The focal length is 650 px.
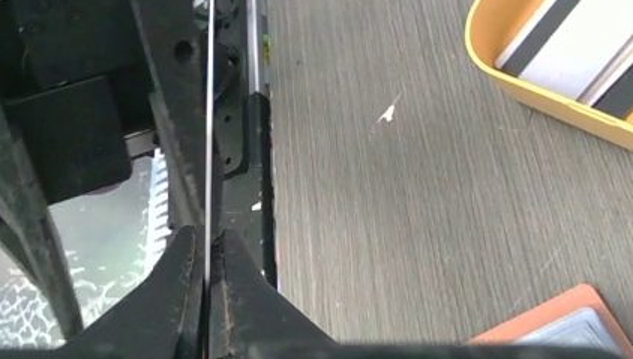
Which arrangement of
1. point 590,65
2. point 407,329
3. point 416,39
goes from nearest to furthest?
point 590,65
point 407,329
point 416,39

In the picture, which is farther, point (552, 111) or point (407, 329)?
point (407, 329)

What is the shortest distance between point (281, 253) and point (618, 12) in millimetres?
246

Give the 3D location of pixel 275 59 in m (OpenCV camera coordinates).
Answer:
(-0.035, -0.099, 0.532)

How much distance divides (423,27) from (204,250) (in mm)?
358

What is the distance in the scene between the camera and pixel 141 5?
0.206 meters

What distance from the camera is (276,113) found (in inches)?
20.05

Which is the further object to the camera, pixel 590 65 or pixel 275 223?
pixel 275 223

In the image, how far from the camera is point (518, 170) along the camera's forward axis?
1.225 feet

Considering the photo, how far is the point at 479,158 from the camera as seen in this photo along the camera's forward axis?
390mm

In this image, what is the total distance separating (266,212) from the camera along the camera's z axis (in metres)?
0.481

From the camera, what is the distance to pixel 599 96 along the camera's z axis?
13.35 inches

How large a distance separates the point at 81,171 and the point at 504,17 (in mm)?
263

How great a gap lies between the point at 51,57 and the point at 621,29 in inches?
10.89

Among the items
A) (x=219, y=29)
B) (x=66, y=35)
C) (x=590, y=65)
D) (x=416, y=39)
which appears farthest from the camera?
(x=219, y=29)

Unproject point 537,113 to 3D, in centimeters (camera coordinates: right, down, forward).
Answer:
(12.0, -3.7, 37.8)

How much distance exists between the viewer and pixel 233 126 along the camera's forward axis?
1.698ft

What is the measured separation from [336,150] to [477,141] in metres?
0.101

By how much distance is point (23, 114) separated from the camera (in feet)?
0.681

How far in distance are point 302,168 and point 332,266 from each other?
0.267 ft

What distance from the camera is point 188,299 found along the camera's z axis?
0.096m

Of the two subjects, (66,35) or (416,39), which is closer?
(66,35)

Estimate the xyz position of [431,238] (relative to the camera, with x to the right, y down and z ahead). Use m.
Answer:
(0.064, 0.034, 0.390)
